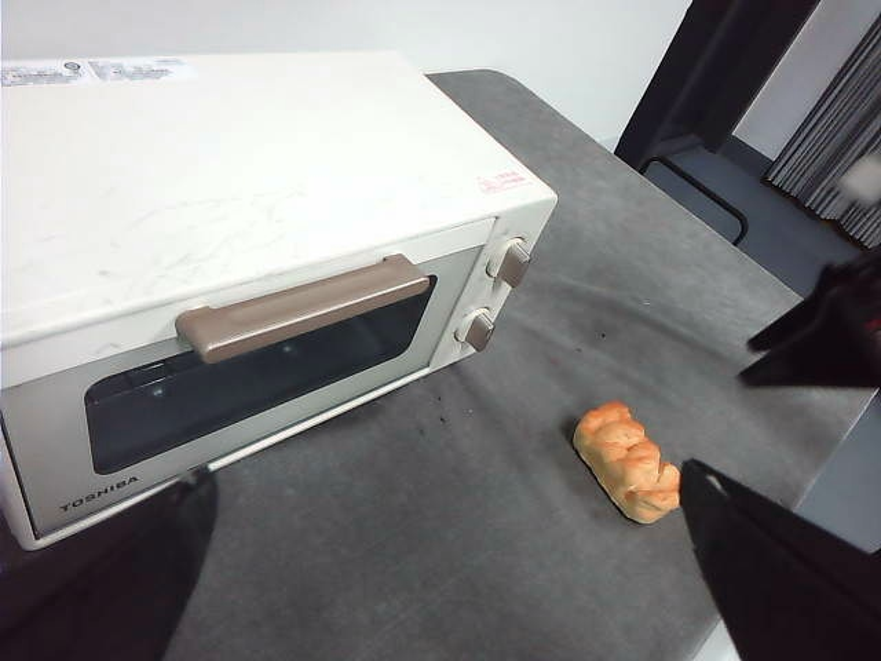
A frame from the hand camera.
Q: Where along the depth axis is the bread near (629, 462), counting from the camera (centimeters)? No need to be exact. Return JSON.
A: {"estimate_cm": 51}
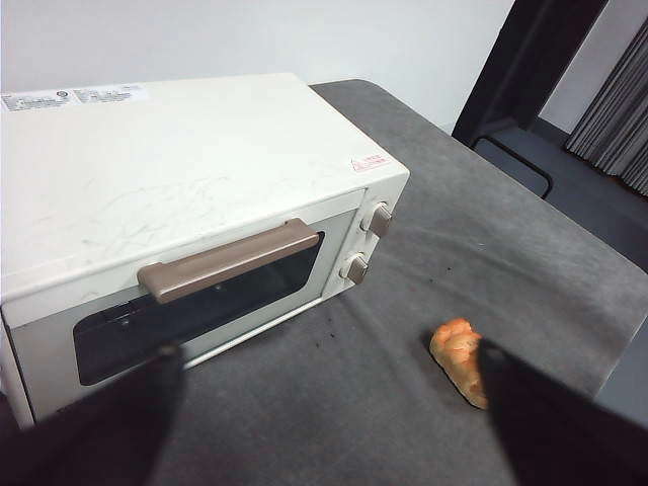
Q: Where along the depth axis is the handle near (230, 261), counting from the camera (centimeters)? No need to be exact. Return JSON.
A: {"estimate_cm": 32}
